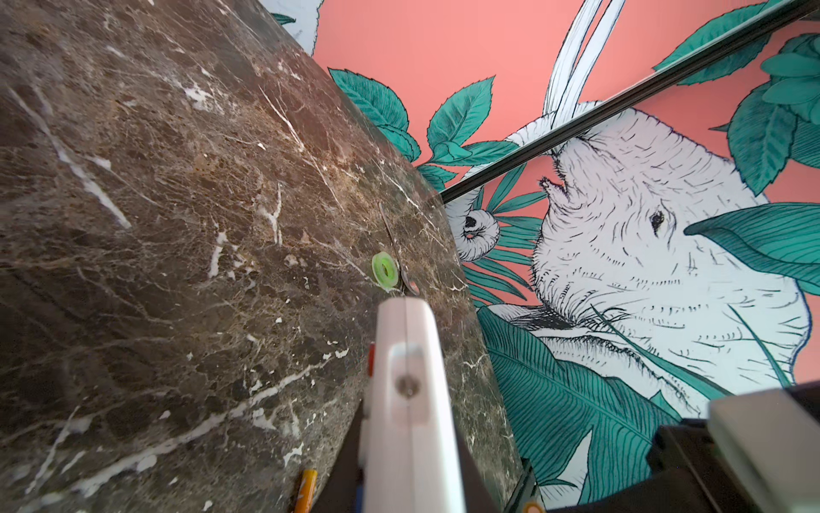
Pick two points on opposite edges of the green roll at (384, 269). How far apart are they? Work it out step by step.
Physical span ≈ 5.3 cm
Endpoints: (379, 252), (391, 288)
Span in pixels = √((391 - 379)² + (288 - 252)²) = 38 px
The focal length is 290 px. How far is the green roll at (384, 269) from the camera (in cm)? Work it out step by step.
Distance from the camera = focal length · physical span / span in pixels = 290 · 5.3 / 38 = 40.4 cm
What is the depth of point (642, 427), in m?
0.617
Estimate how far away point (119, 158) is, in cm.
19.0
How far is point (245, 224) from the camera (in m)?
0.255
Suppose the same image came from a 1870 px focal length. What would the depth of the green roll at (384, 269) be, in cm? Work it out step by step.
Distance from the camera = focal length · physical span / span in pixels = 1870 · 5.3 / 38 = 260.8 cm
